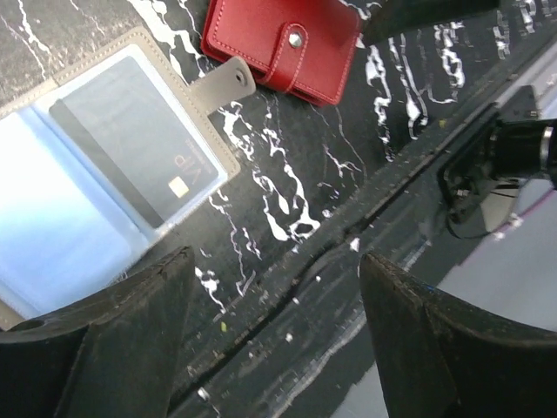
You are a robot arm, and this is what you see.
Pixel (99, 29) and pixel (293, 28) differ in depth, and the closer of them is pixel (99, 29).
Weighing pixel (445, 160) against the dark chip card near (137, 148) for camera distance, the nearer is the dark chip card near (137, 148).
The segment joining the dark chip card near (137, 148) and pixel (99, 29) has a length of 6.7 cm.
Seen from the camera, the holder near (285, 44) lies at a depth of 24.2 cm.
Relative to the camera, pixel (407, 385) sits at a depth of 9.3 cm.
The holder near (285, 44) and pixel (90, 198) sit about 15.1 cm from each other.
